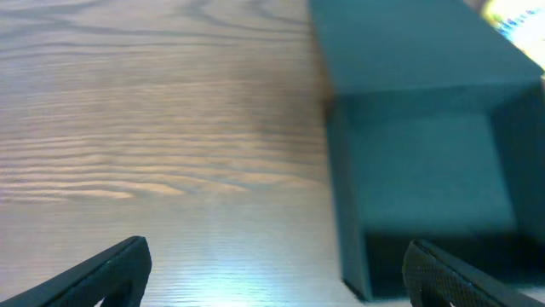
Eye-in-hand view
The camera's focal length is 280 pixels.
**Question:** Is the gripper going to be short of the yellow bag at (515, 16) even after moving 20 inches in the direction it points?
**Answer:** No

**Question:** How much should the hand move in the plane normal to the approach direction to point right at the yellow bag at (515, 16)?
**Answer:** Move 0.270 metres to the right and 0.075 metres up.

